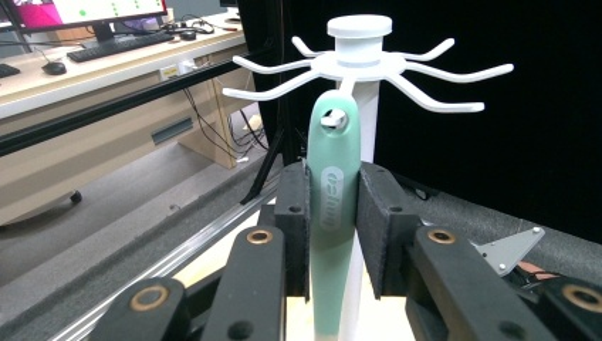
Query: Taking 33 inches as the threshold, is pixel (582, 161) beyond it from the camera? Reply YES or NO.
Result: YES
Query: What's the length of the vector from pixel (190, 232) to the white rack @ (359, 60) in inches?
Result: About 60.4 inches
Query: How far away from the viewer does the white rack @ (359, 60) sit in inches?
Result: About 4.9 inches
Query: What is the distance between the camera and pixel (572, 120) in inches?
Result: About 40.5 inches
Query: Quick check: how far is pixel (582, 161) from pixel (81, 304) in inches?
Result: About 77.5 inches
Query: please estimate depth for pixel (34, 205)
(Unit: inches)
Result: About 46.5 inches
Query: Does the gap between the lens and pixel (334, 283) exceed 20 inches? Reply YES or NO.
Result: NO
